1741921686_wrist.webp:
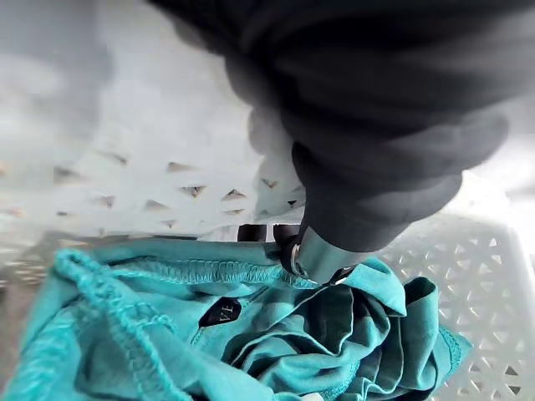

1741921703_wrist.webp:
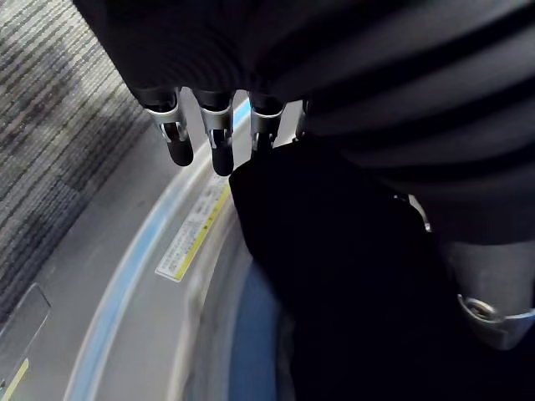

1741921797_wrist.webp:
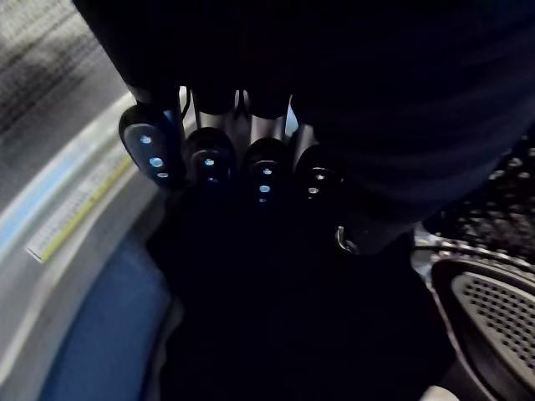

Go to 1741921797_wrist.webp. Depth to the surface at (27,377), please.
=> 11.4 centimetres.
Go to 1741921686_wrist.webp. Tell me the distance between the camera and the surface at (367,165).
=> 6.0 centimetres.
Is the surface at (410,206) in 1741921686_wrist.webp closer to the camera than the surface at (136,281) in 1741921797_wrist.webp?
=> Yes.
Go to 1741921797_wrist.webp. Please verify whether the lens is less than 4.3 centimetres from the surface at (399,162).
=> No.
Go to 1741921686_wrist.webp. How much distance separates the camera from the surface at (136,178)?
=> 8.0 centimetres.
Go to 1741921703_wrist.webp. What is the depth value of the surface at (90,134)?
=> 31.6 centimetres.
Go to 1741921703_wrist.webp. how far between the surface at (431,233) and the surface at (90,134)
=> 37.7 centimetres.
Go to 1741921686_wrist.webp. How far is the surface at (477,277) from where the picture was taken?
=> 16.6 centimetres.
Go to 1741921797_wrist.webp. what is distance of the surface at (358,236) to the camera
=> 8.8 centimetres.
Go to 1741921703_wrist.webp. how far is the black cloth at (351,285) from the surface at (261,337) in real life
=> 4.5 centimetres.
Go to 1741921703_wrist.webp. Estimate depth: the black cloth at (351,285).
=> 9.8 centimetres.
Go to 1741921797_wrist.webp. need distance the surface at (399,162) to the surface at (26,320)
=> 18.9 centimetres.
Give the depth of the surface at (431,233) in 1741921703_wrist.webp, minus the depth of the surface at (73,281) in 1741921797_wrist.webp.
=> -4.8 centimetres.
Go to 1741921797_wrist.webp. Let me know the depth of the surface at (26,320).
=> 13.1 centimetres.
